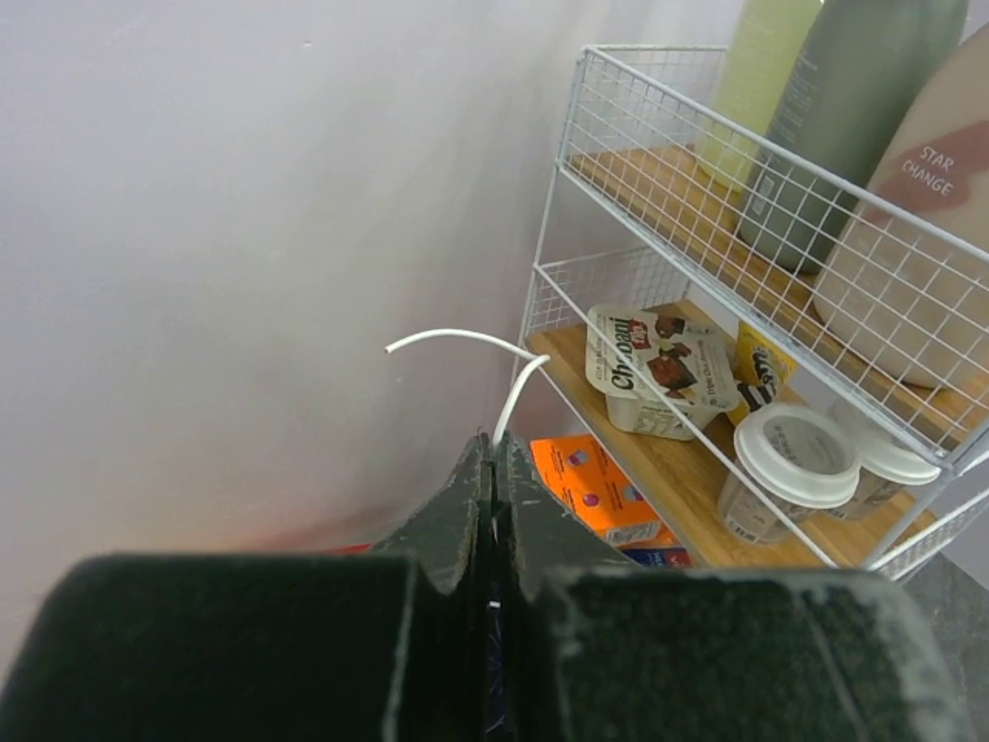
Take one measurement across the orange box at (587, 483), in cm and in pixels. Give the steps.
Actual size ≈ 12.4 cm
Opposite edges: (550, 439), (638, 543)
Apparent size = √((638 − 550)² + (543 − 439)²) = 136 px
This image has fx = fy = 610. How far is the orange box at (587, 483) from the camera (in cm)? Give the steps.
Distance = focal length × actual size / apparent size = 610 × 12.4 / 136 = 55.6 cm
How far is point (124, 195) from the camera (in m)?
0.323
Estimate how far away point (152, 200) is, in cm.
33.3
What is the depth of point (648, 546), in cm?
58.5
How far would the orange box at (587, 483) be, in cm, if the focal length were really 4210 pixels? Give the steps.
Distance = focal length × actual size / apparent size = 4210 × 12.4 / 136 = 383.9 cm
